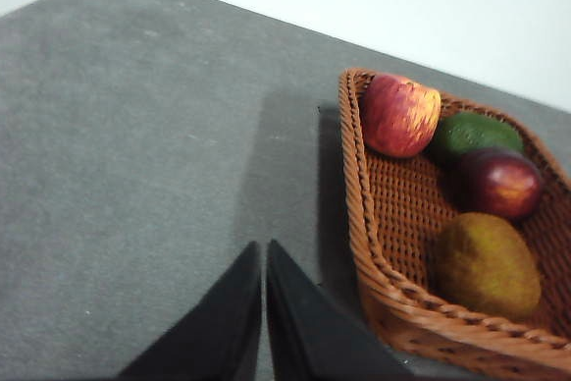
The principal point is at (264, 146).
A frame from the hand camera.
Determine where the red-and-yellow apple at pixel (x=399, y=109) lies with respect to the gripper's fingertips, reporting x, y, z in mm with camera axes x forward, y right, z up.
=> [255, 114, 61]
